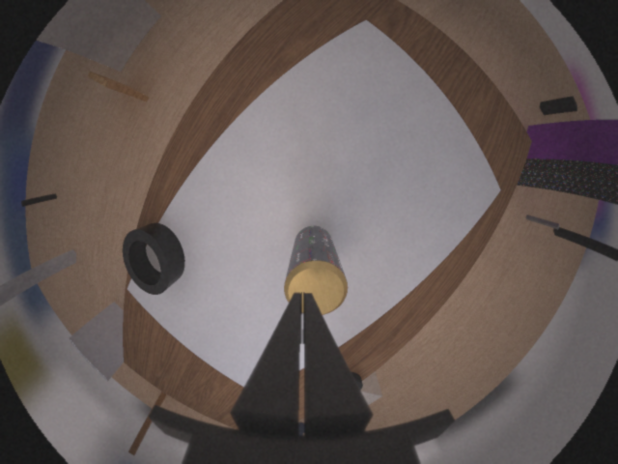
The point at 408,359 is how far from the camera, in centimetres? Leave out the unit. 144.6
The point at 414,44 is how far from the camera, in centimetres? Leave out the unit. 21.0
The can at 316,270 is how far from the camera, in centimetres? Leave out the unit. 15.7
The point at 244,229 is how far from the camera, in centimetres? Leave out the unit. 28.8
The point at 134,365 is how far from the camera, in centimetres? Leave out the unit. 40.0
The point at 188,64 is how far from the camera, in centimetres? Leave out the unit. 89.1
